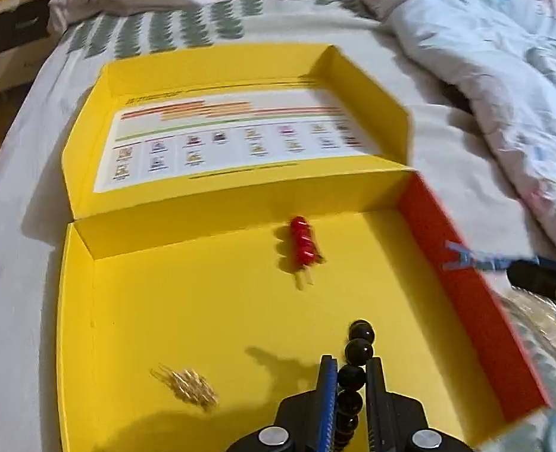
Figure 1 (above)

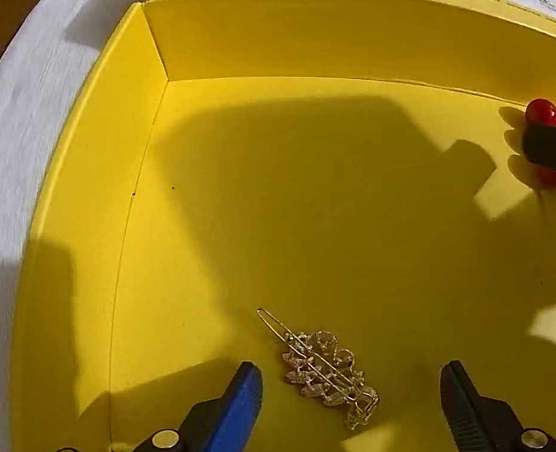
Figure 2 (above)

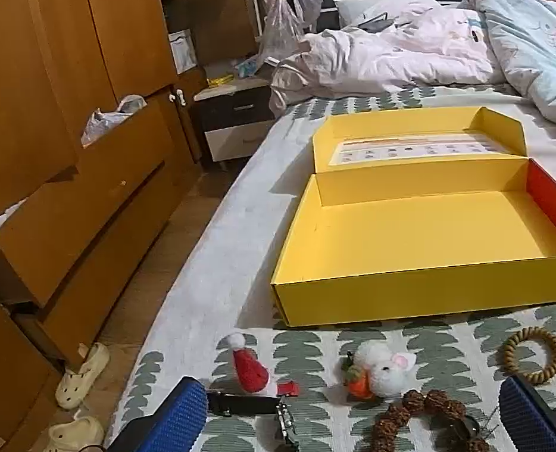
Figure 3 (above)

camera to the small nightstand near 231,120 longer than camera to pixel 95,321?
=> yes
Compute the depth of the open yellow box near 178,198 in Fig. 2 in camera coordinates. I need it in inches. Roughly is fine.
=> 6
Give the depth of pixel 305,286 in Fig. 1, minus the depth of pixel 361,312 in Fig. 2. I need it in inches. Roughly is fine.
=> 7
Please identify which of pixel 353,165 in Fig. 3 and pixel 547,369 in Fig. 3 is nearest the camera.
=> pixel 547,369 in Fig. 3
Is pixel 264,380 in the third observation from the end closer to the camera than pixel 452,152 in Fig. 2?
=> no
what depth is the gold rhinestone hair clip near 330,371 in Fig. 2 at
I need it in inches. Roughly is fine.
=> 5
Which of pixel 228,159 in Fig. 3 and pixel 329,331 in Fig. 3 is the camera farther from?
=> pixel 228,159 in Fig. 3
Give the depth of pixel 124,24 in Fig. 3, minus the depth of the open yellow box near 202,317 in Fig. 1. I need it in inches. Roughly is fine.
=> 39
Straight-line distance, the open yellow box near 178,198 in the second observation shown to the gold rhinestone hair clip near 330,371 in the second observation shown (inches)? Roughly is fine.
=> 4
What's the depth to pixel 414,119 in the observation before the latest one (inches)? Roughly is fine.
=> 7
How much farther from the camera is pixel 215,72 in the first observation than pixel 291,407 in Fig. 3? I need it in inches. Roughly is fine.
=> 8
